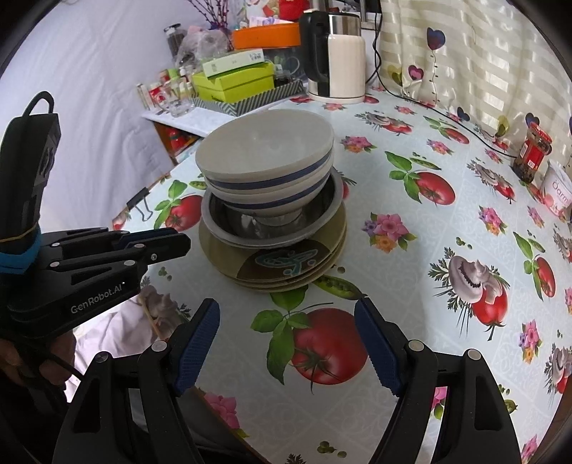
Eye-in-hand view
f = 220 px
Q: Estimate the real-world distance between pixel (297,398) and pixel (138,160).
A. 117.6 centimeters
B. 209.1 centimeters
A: A
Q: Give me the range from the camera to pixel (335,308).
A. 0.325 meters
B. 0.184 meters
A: B
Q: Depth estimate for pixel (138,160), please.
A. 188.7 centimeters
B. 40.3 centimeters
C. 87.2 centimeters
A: C
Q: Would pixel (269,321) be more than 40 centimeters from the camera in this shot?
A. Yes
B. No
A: B
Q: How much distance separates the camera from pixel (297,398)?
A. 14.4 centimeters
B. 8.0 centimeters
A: A
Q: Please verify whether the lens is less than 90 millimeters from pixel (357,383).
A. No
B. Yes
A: A
